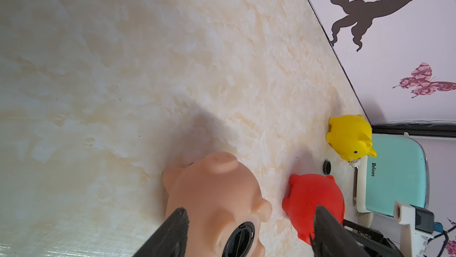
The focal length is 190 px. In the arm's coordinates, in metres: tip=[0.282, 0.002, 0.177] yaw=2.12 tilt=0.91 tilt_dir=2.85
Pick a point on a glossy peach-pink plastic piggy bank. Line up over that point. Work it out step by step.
Glossy peach-pink plastic piggy bank: pixel (215, 188)
Spot straight below the gripper: (148, 169)
Offset right in the image ≈ 0.033 m
Offset up in the image ≈ -0.009 m
Image right, in the arm's axes = (cos(yaw), sin(yaw)) = (cos(2.12), sin(2.12)) = (-0.522, 0.853)
Image up, in the arm's axes = (-sin(yaw), cos(yaw)) = (-0.853, -0.522)
Move = offset right × image right + offset up × image up = 0.033 × (-0.522, 0.853) + (-0.009) × (-0.853, -0.522) = (-0.010, 0.033) m
Goal = tip + move = (0.282, 0.002) + (-0.010, 0.033) = (0.272, 0.035) m
Distance to move = √((-0.010)² + 0.033²) = 0.034 m
Already lined up (within 0.02 m)? 0.034 ≥ 0.02, so no
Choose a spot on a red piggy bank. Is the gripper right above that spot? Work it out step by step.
Red piggy bank: pixel (316, 190)
Spot straight below the gripper: (148, 169)
Offset right in the image ≈ 0.275 m
Offset up in the image ≈ -0.065 m
Image right, in the arm's axes = (cos(yaw), sin(yaw)) = (cos(2.12), sin(2.12)) = (-0.522, 0.853)
Image up, in the arm's axes = (-sin(yaw), cos(yaw)) = (-0.853, -0.522)
Move = offset right × image right + offset up × image up = 0.275 × (-0.522, 0.853) + (-0.065) × (-0.853, -0.522) = (-0.088, 0.269) m
Goal = tip + move = (0.282, 0.002) + (-0.088, 0.269) = (0.194, 0.271) m
Distance to move = √((-0.088)² + 0.269²) = 0.283 m
Lined up (within 0.02 m)? 0.283 ≥ 0.02, so no
